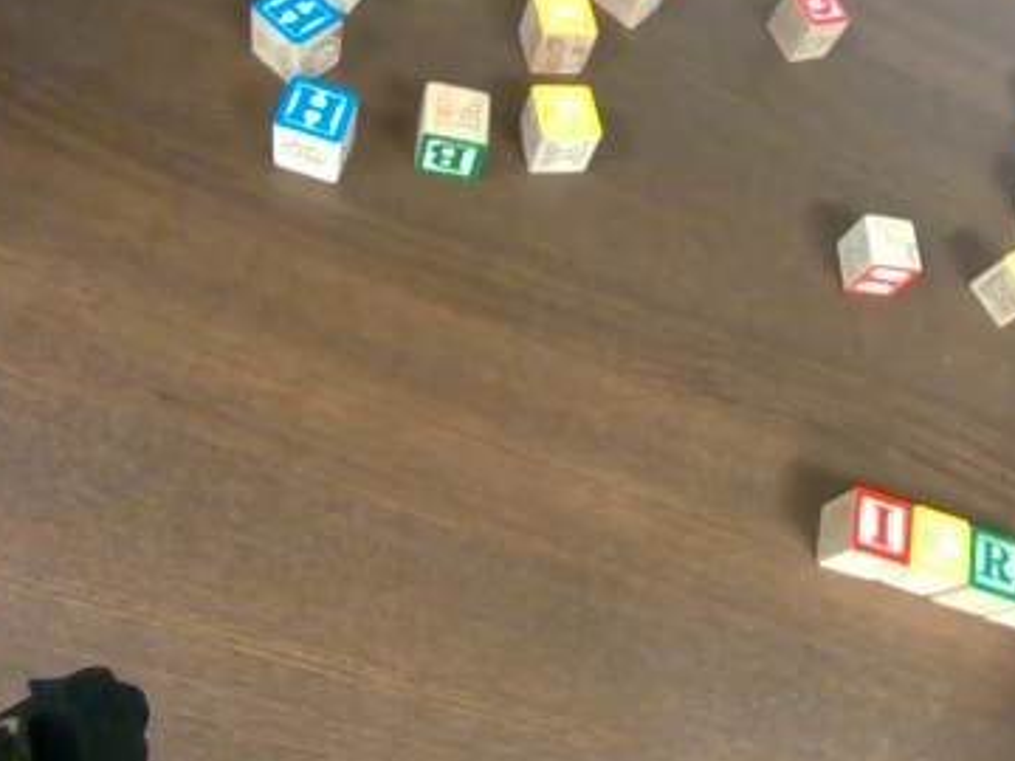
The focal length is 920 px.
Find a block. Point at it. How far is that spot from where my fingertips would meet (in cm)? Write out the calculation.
Where the fingertips would meet: pixel (586, 715), depth ≈ 9.5 cm
Block: pixel (810, 18), depth ≈ 53.2 cm
Forward = object depth - fingertip depth = 53.2 - 9.5 = 43.7 cm
Right of the fingertips ≈ 12.6 cm
Down from the fingertips ≈ -25.1 cm
Straight-line distance = √(forward² + right² + down²) = √(43.7² + 12.6² + (-25.1)²) = 51.9 cm
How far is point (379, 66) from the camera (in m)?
0.459
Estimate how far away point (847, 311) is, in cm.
49.0
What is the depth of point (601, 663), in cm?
37.8
